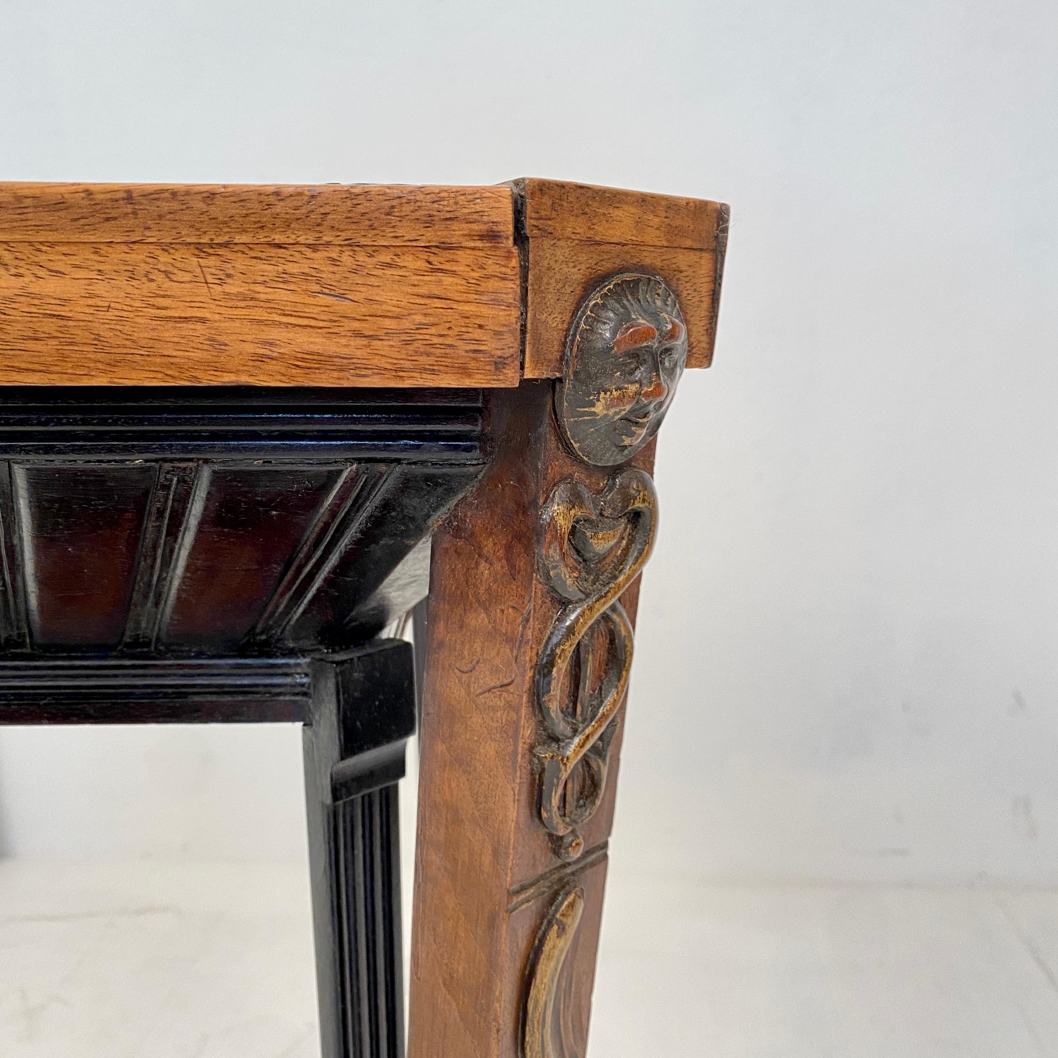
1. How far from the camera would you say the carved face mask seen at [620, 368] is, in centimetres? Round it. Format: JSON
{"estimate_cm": 57}
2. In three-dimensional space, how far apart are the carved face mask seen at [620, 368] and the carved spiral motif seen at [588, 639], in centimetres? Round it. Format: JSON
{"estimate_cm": 10}
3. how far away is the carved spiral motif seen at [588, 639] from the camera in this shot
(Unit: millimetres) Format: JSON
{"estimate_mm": 622}
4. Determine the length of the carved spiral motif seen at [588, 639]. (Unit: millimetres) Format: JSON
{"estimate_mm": 131}
